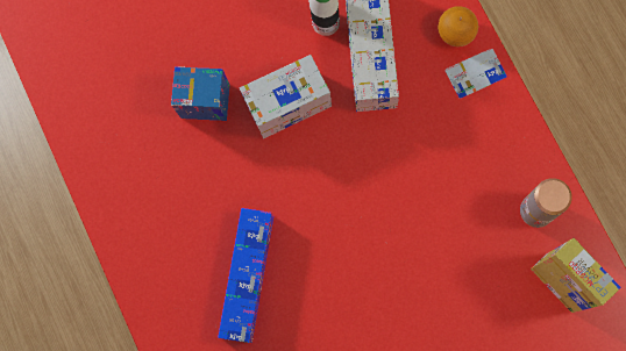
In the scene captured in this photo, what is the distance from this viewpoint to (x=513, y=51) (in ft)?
7.944

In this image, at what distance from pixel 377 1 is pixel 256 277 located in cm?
46.3

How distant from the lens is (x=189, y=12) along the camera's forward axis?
4.997 feet

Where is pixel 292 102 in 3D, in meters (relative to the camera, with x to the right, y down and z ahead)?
(-0.030, -0.109, 1.402)

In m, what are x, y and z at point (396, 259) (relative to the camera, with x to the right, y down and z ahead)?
(0.128, 0.130, 1.425)

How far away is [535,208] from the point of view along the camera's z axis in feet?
4.323

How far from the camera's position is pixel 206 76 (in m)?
1.416

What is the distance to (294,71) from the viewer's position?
1411 mm

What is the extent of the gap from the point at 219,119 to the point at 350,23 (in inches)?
10.04

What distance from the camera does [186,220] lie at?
1.455m

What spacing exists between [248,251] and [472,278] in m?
0.344

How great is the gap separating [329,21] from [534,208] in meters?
0.428

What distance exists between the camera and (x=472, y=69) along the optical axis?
147.9cm

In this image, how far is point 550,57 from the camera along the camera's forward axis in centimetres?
241.3

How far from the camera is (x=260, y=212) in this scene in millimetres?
1414

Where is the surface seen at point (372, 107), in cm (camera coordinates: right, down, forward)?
(9.4, -10.7, 145.7)
